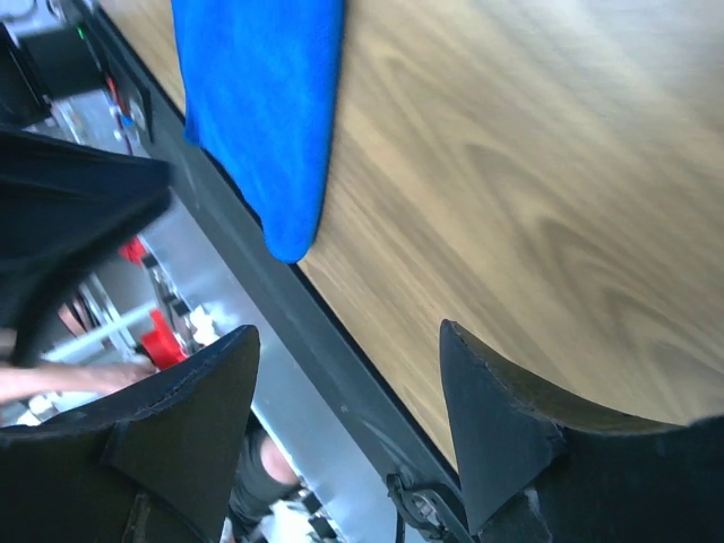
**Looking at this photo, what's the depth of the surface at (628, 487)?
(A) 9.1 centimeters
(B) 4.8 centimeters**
B

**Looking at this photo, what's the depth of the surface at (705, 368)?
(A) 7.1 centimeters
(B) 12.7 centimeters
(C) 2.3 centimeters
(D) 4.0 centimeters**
B

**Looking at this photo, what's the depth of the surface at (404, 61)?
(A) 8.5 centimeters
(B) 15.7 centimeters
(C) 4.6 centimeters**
B

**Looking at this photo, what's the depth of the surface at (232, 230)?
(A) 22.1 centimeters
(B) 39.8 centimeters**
B

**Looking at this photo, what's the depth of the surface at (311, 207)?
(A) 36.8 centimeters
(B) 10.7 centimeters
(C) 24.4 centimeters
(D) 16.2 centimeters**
C

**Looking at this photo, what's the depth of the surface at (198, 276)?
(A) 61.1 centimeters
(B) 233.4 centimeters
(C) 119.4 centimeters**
A

